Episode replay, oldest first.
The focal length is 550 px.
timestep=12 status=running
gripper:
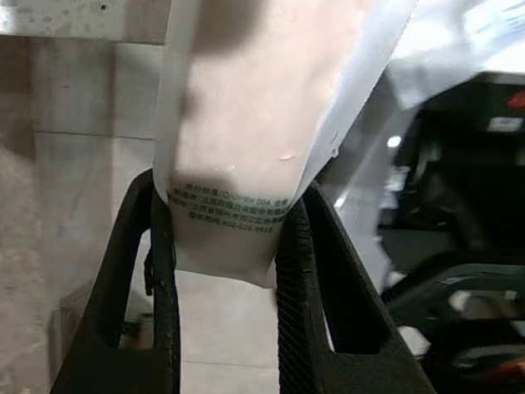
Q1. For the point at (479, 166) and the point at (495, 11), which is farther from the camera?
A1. the point at (479, 166)

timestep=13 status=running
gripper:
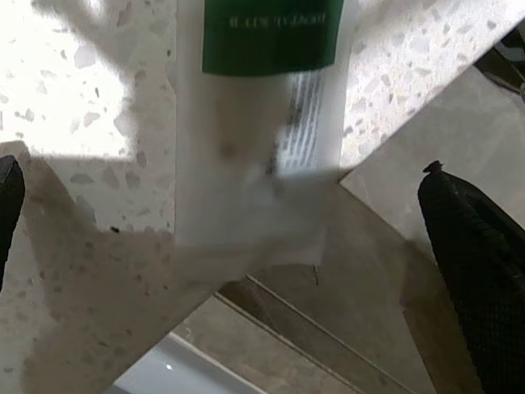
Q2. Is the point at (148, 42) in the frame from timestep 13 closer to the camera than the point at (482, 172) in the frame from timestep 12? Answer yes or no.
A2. yes

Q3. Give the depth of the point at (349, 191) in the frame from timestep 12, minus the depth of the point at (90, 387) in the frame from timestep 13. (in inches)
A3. 31.1in

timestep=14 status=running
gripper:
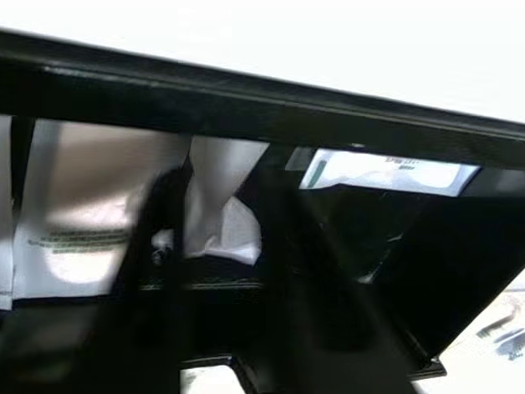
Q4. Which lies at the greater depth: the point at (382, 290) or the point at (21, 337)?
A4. the point at (382, 290)

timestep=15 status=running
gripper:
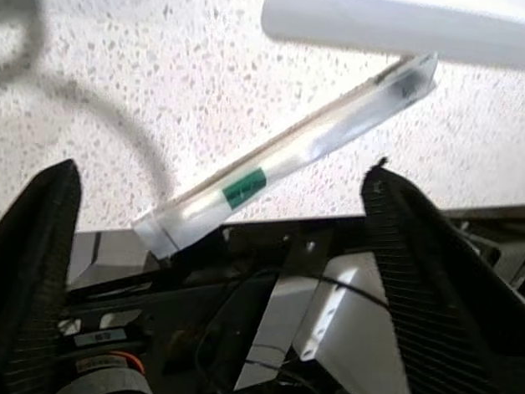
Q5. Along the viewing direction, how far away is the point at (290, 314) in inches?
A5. 19.8in

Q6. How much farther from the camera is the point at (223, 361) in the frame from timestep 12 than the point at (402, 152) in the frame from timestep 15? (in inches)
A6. 23.6in

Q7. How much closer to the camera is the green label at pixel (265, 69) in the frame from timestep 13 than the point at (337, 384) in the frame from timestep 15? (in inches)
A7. 18.7in

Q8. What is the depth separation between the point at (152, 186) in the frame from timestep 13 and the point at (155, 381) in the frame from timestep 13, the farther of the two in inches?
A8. 14.4in

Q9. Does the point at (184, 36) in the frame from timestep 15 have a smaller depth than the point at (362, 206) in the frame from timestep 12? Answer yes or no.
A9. yes

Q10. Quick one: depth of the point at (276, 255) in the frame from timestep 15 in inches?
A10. 19.3in

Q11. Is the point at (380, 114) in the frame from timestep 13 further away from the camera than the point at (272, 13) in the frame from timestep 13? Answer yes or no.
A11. yes

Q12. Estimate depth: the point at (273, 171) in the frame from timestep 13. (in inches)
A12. 5.0in

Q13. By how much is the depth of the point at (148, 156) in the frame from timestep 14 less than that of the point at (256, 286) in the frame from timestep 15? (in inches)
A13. 13.2in

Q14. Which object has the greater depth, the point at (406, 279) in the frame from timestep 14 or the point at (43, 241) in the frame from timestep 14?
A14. the point at (406, 279) in the frame from timestep 14

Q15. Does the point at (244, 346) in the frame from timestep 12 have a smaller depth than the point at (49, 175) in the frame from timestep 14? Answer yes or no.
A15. no

